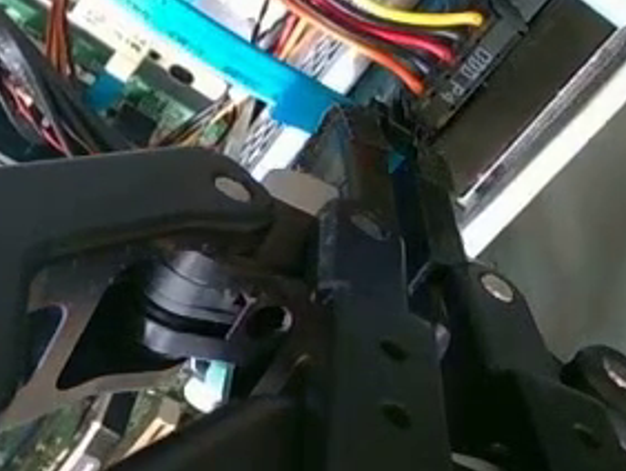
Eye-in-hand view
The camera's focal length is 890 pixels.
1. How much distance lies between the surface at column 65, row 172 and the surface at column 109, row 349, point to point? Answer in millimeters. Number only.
22
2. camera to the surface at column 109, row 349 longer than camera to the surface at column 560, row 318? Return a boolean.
False
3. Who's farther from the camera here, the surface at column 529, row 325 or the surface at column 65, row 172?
surface at column 529, row 325
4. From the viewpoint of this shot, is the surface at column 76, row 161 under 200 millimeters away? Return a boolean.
True
